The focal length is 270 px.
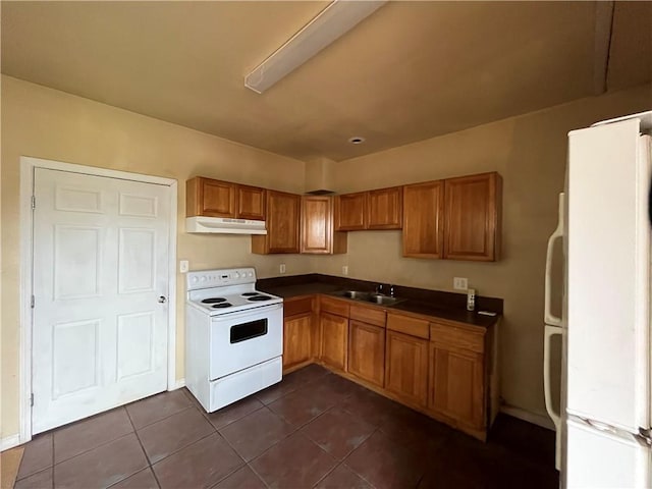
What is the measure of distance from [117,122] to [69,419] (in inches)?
99.8

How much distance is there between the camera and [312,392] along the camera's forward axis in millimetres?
2699

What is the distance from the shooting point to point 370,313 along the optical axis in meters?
2.73

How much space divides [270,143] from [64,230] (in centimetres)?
210

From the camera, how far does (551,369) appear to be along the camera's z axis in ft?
6.89

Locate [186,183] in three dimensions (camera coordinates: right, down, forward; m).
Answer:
(-1.45, -0.63, 2.79)

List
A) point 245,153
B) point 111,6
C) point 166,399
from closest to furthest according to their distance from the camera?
point 111,6
point 166,399
point 245,153

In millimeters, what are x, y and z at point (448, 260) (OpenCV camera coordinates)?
(1273, 164, 2775)

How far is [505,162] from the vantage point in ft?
8.07

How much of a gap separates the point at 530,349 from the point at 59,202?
4094 millimetres

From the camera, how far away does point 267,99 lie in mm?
2199

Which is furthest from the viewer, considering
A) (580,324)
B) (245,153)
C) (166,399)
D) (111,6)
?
(245,153)

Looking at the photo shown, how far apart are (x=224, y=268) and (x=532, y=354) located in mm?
3110

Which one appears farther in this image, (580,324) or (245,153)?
(245,153)

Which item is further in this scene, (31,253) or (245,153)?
(245,153)

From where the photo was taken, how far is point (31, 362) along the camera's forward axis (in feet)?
6.67

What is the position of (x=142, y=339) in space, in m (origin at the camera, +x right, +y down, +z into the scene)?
(-1.76, 0.91, 2.56)

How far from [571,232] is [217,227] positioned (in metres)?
2.66

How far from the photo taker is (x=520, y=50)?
5.21 feet

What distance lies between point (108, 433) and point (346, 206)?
10.1 feet

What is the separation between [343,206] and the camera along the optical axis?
11.3ft

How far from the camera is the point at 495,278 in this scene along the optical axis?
2494 mm
